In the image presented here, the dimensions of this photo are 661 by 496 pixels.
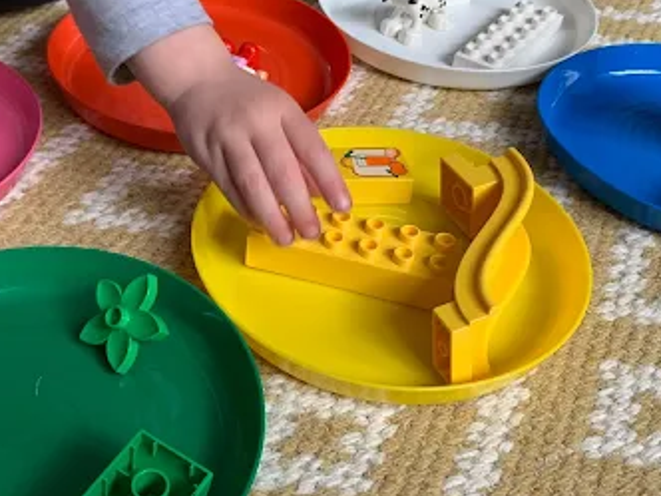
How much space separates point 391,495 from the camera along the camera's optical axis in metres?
0.46

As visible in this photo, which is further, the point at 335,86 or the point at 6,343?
the point at 335,86

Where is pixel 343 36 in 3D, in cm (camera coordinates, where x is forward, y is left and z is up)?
(73, -1, 15)

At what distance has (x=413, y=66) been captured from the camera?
2.34 ft

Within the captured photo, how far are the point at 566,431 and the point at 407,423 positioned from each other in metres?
0.08

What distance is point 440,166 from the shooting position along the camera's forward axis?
1.92 feet

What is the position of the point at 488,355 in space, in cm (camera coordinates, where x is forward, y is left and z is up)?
(52, -8, -5)

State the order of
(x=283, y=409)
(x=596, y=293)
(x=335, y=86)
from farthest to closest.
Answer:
(x=335, y=86) → (x=596, y=293) → (x=283, y=409)

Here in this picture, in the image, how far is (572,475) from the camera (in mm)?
479

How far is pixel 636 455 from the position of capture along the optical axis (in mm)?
492

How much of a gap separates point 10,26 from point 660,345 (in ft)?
1.69

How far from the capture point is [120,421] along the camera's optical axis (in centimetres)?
47

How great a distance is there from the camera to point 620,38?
81 centimetres

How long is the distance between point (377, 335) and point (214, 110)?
144mm

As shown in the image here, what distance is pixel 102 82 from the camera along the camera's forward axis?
2.25ft

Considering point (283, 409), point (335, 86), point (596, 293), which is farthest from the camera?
point (335, 86)

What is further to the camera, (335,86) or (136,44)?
(335,86)

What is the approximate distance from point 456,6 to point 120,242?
1.25 feet

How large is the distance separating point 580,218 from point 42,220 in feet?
1.06

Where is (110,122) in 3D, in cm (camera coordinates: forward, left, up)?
(63, 14, 8)

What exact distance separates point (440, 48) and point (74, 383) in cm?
42

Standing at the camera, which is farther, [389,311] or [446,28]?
[446,28]

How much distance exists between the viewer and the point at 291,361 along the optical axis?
1.61ft
